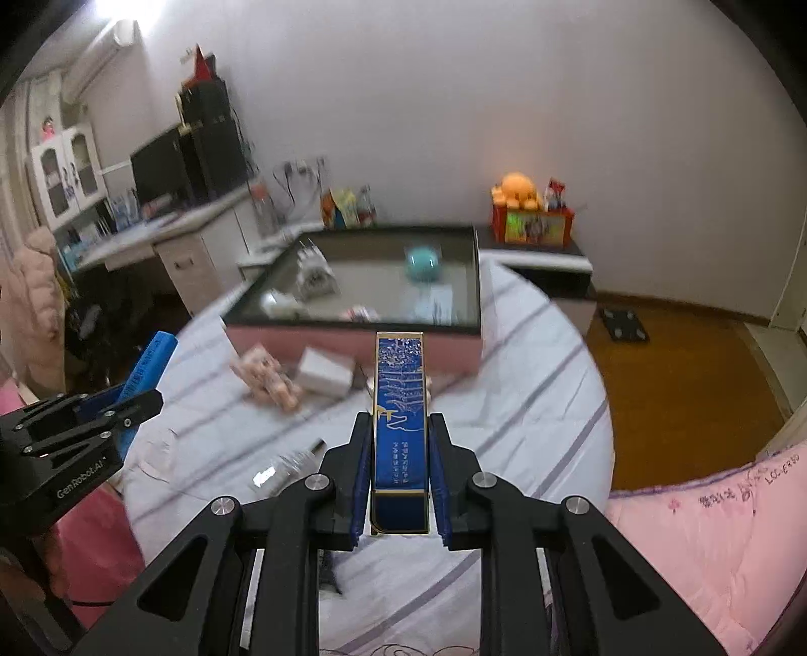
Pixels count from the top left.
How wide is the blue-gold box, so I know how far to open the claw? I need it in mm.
17

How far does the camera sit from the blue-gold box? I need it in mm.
88

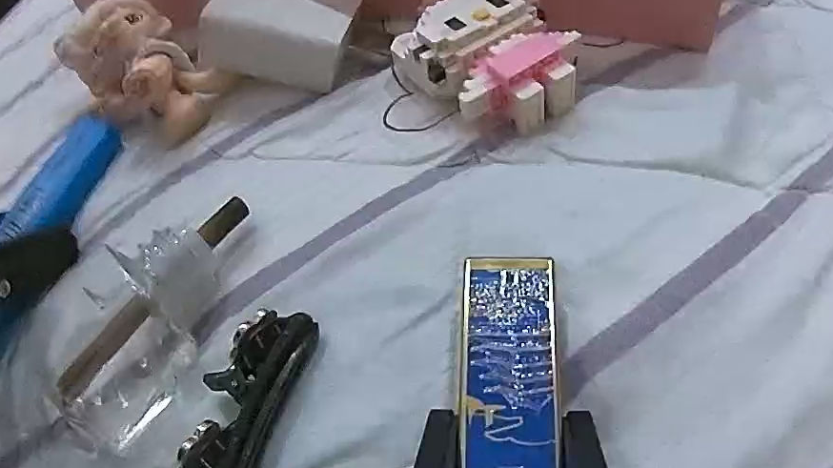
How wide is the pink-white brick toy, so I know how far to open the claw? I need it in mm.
30

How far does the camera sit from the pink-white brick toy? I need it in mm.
154

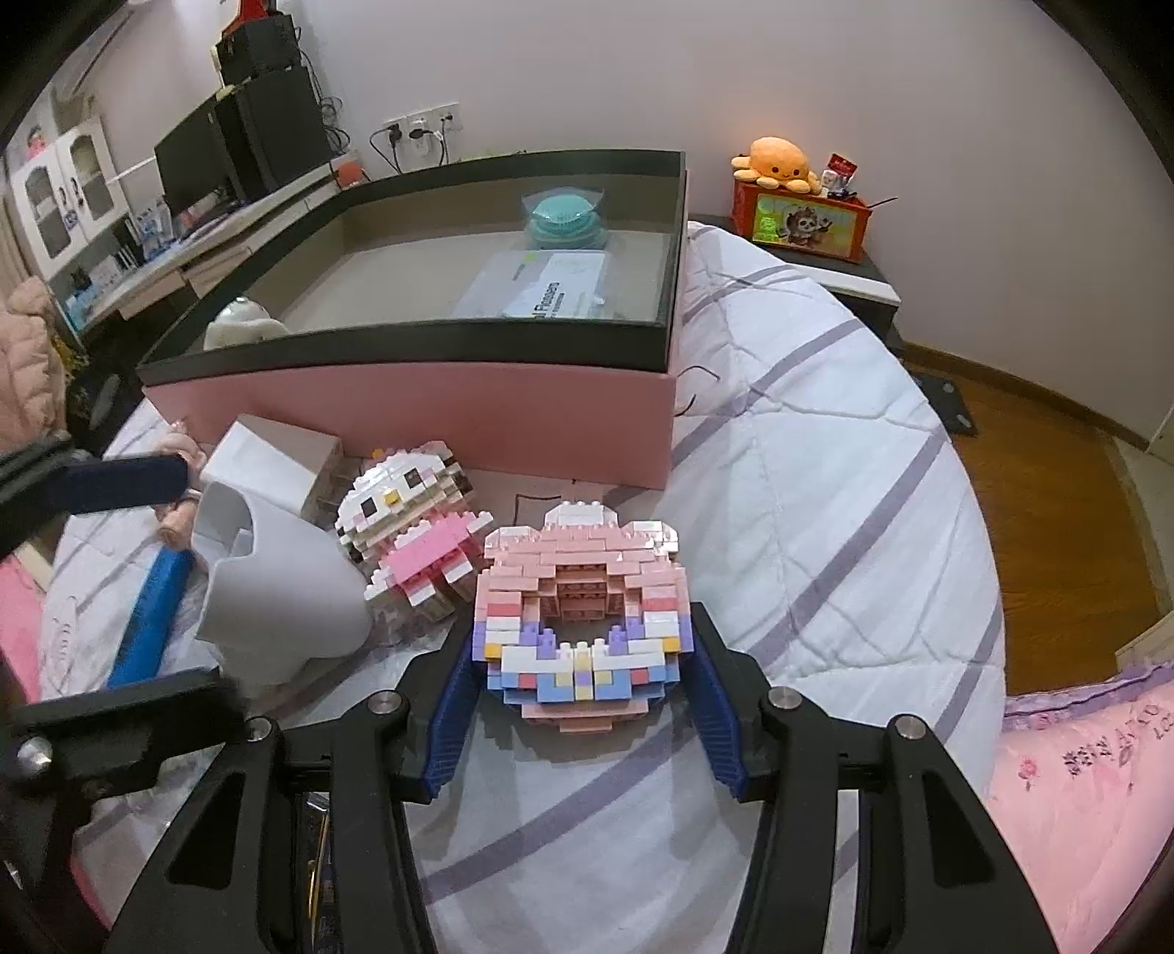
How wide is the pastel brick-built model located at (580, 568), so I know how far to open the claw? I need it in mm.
49

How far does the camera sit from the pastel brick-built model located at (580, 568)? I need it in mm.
104

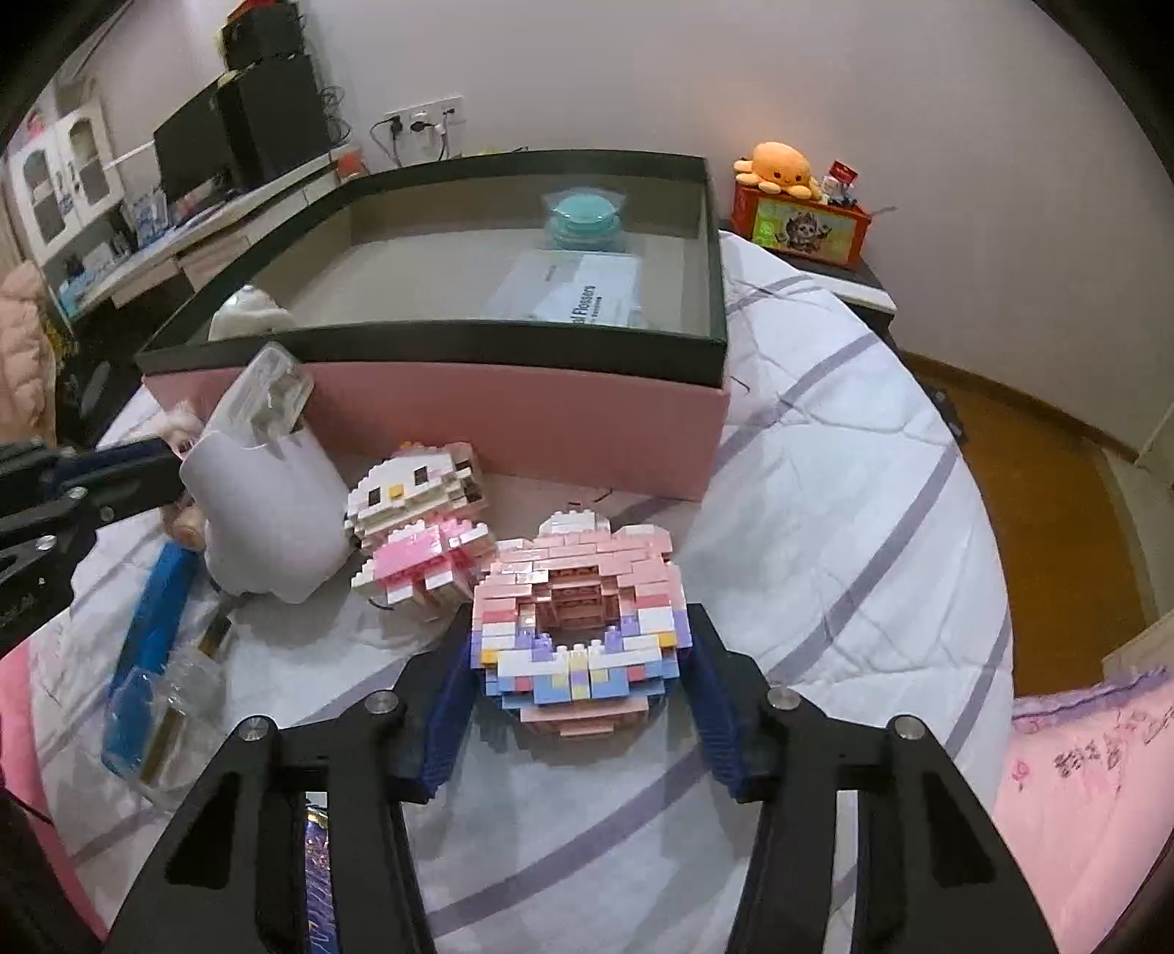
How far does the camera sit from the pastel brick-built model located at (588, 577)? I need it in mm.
104

